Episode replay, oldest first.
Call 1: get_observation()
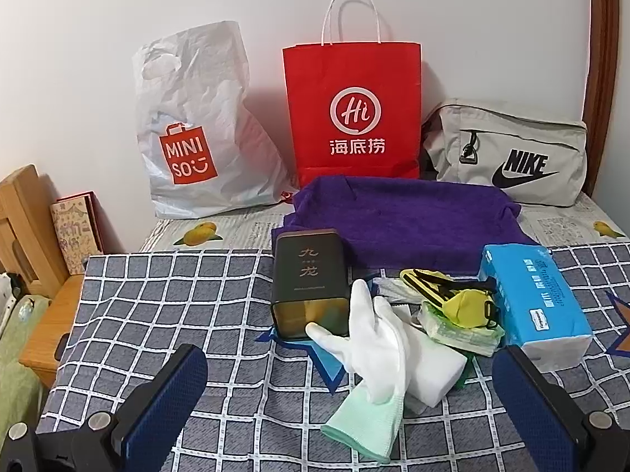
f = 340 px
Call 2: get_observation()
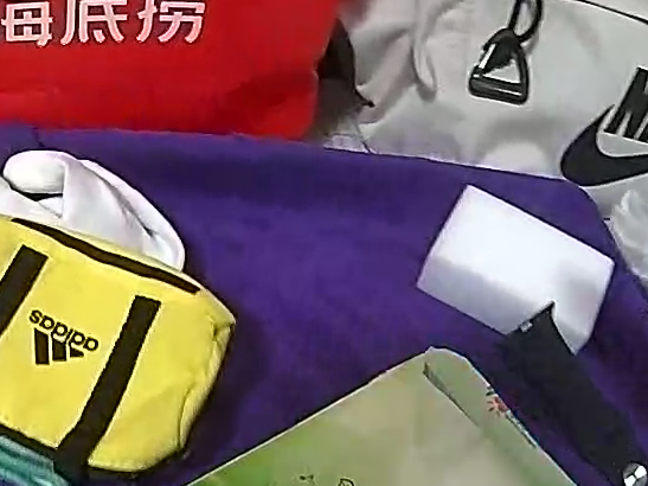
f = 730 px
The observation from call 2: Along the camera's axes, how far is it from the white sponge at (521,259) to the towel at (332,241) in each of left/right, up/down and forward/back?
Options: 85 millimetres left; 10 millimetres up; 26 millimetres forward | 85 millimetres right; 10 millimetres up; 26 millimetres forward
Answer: 85 millimetres left; 10 millimetres up; 26 millimetres forward
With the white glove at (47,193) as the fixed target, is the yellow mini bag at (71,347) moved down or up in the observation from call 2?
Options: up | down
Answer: up
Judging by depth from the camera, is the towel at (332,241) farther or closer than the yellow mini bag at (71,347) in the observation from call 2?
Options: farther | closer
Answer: farther
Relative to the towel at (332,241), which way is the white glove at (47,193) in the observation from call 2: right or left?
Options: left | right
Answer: left
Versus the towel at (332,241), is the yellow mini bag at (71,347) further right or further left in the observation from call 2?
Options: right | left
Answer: left
